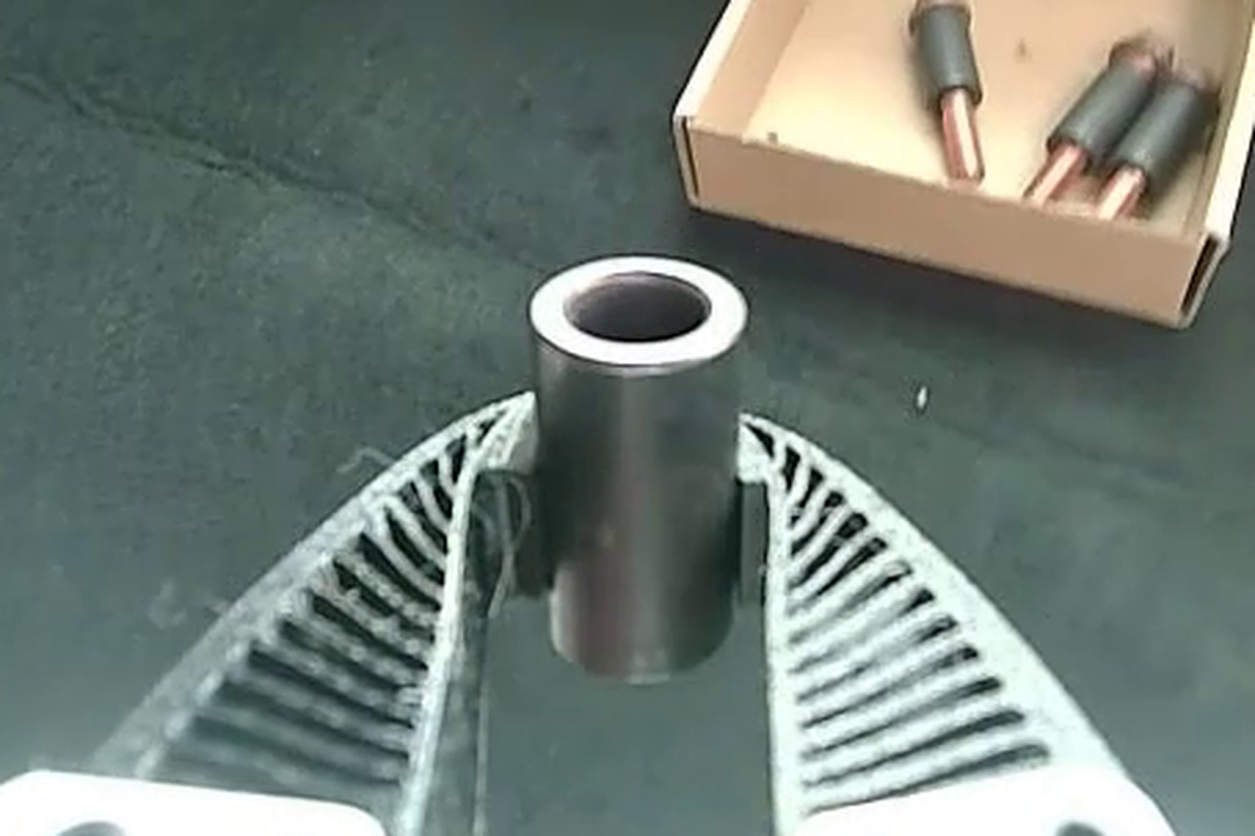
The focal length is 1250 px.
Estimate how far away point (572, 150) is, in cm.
40.9
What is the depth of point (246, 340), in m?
0.378
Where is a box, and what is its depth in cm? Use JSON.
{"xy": [751, 106], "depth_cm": 39.7}
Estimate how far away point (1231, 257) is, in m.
0.361
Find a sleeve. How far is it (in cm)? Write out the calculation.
Location: (638, 462)
Edges: (533, 463), (737, 474)
Span in pixels = √((737 - 533)² + (474 - 463)²) = 204 px
Actual span ≈ 2.0 cm
Depth = focal length · actual span / span in pixels = 1250 · 2.0 / 204 = 12.3 cm
